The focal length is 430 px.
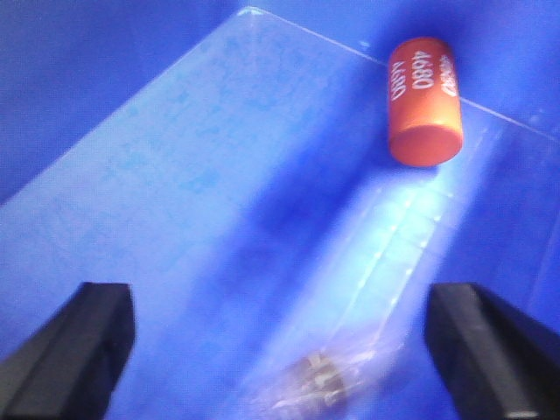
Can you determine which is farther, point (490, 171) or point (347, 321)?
point (490, 171)

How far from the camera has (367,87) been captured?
0.360 meters

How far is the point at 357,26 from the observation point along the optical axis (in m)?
0.330

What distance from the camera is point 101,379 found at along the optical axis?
3.39 inches

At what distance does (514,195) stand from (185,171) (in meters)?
0.234

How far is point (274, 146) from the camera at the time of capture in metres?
0.327

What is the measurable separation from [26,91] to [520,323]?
9.97 inches

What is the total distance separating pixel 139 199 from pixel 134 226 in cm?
2.1

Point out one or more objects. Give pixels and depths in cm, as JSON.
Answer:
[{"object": "capacitor", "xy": [424, 100], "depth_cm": 30.0}]

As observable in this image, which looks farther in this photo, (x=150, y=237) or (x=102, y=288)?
(x=150, y=237)

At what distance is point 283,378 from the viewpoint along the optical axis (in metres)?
0.237

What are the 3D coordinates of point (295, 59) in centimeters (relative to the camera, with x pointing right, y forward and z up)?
(1.3, 37.8, 11.8)

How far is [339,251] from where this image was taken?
27.4cm

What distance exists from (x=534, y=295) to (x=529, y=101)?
5.14 inches

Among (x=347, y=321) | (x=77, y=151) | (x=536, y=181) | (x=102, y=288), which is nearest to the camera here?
(x=102, y=288)

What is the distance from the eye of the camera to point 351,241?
278 millimetres

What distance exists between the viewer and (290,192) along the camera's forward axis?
11.95 inches

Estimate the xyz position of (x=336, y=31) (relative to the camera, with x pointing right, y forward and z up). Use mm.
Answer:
(44, 338, 126)
